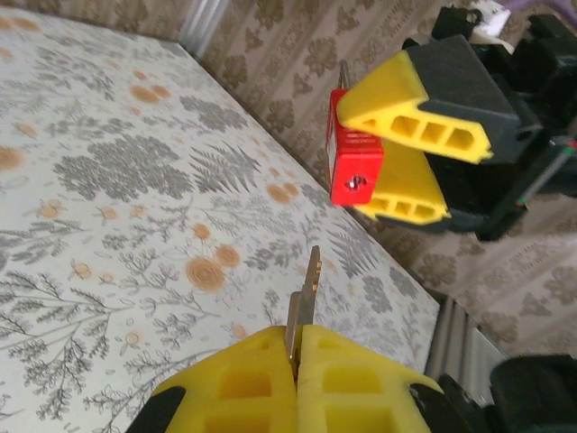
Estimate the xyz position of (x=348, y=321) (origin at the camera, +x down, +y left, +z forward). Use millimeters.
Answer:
(125, -68, 421)

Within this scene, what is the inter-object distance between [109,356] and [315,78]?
0.572 m

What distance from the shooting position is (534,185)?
15.6cm

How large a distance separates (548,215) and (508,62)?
485 mm

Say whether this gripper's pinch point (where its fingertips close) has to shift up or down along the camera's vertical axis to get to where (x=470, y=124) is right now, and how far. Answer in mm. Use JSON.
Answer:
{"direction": "up", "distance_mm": 71}

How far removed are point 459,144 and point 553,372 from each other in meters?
0.274

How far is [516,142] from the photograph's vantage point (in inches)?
5.52

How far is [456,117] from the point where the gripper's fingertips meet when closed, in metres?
0.105

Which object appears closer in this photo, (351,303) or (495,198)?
(495,198)

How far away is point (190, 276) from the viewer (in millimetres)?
330

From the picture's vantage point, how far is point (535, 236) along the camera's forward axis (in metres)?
0.552

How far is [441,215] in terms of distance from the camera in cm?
18.3

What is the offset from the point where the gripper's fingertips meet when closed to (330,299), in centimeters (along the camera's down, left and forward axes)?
(6.6, -4.6, 33.7)

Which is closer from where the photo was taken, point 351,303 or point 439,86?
point 439,86

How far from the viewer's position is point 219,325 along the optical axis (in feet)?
1.025

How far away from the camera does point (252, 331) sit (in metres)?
0.329

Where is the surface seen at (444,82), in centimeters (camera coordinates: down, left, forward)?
(-5.4, -6.2, 14.0)

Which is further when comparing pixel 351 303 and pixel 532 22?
pixel 351 303

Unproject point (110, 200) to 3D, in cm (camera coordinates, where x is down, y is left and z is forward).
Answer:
(-1.6, 17.4, 33.5)

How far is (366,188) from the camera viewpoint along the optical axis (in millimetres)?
169

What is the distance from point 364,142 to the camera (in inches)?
6.02

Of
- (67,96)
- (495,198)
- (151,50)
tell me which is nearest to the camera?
(495,198)

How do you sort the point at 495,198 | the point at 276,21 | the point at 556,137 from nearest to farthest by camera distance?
1. the point at 556,137
2. the point at 495,198
3. the point at 276,21

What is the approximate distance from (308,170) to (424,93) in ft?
1.888

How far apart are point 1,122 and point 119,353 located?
249mm

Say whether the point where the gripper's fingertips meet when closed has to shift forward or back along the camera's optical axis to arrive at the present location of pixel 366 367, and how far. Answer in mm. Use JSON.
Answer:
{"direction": "back", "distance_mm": 23}

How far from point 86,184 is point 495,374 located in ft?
1.401
